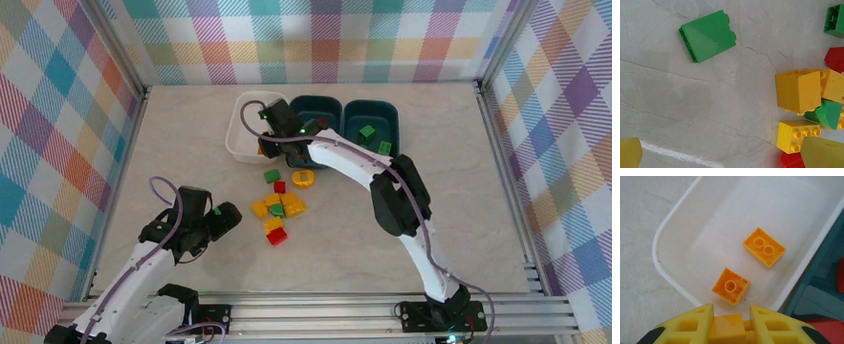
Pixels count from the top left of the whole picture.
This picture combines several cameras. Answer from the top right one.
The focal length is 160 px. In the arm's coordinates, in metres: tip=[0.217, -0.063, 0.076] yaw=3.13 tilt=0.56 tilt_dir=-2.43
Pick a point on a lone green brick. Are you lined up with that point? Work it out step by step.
Lone green brick: pixel (707, 36)
Going straight down, the gripper lands at: (692, 117)
Gap right in the picture ≈ 0.008 m
Gap up in the picture ≈ 0.071 m
Picture right, in the arm's axes = (cos(yaw), sin(yaw)) = (cos(3.13), sin(3.13)) = (-1.000, 0.012)
Picture up, in the arm's axes = (-sin(yaw), cos(yaw)) = (-0.012, -1.000)
Move = gap right * picture right + gap up * picture up = 0.008 * (-1.000, 0.012) + 0.071 * (-0.012, -1.000) = (-0.009, -0.071) m
Target = tip + move = (0.217, -0.063) + (-0.009, -0.071) = (0.208, -0.134) m
Length of the move = sqrt((-0.009)^2 + (-0.071)^2) = 0.072 m
Lined up (within 0.02 m)? 0.072 >= 0.02, so no
